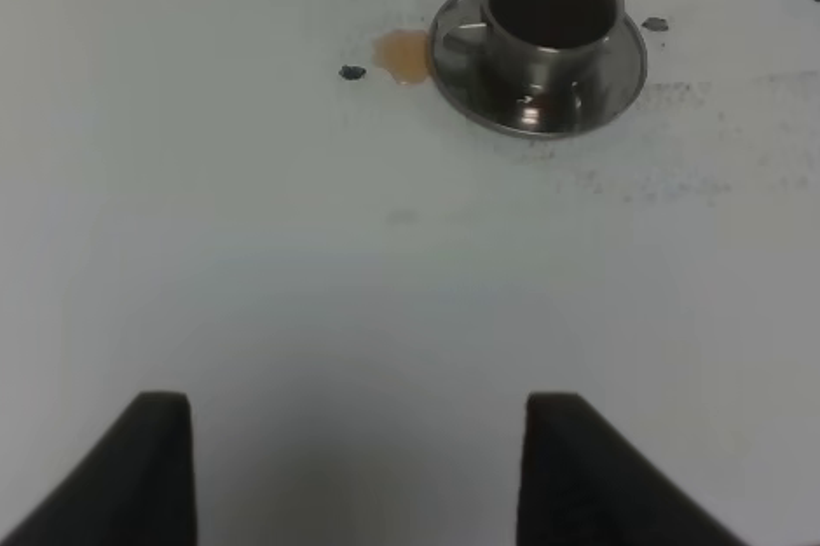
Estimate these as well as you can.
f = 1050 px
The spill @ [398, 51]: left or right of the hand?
For the spill @ [398, 51], it's right.
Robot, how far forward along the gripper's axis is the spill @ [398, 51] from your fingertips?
Roughly 34.5 cm ahead of the tips.
